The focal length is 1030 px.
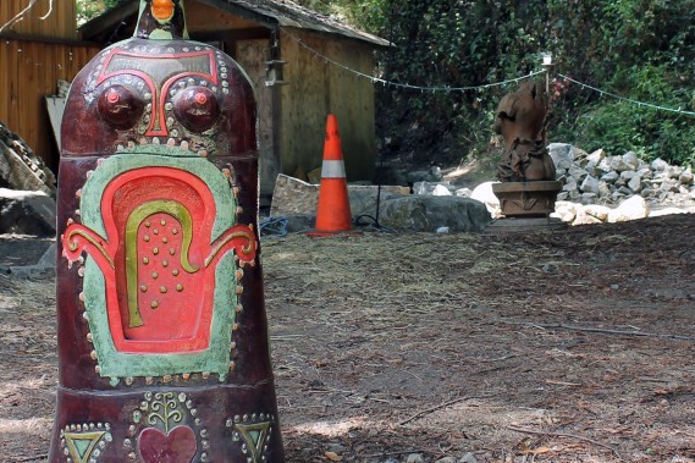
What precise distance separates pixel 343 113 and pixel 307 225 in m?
4.42

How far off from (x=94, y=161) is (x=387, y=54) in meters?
15.2

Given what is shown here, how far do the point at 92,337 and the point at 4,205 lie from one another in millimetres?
6655

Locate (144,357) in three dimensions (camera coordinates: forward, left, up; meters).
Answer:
(2.73, 0.53, -0.33)

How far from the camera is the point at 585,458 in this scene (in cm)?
298

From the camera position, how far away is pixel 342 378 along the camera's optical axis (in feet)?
13.3

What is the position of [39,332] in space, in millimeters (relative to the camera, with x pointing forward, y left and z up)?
(5018, 1475, -483)

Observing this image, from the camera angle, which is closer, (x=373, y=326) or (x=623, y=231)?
(x=373, y=326)

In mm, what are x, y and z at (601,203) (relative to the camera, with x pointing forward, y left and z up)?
(12637, -3123, 346)

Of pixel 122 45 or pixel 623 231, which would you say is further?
pixel 623 231

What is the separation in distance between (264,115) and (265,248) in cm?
441

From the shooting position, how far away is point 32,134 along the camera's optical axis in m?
11.3

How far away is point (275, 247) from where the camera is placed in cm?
738

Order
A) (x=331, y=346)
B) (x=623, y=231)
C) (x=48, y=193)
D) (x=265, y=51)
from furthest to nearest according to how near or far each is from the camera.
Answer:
1. (x=265, y=51)
2. (x=48, y=193)
3. (x=623, y=231)
4. (x=331, y=346)

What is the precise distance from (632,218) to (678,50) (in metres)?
6.42

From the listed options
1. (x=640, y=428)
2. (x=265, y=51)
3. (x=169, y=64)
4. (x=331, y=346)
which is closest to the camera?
(x=169, y=64)

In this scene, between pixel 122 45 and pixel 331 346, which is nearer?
pixel 122 45

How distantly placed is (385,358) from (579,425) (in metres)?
1.20

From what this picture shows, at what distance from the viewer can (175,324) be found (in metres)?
2.76

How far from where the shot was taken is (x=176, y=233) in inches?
108

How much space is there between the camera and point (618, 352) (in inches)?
168

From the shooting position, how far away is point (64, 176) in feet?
8.98

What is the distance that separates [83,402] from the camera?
2739mm
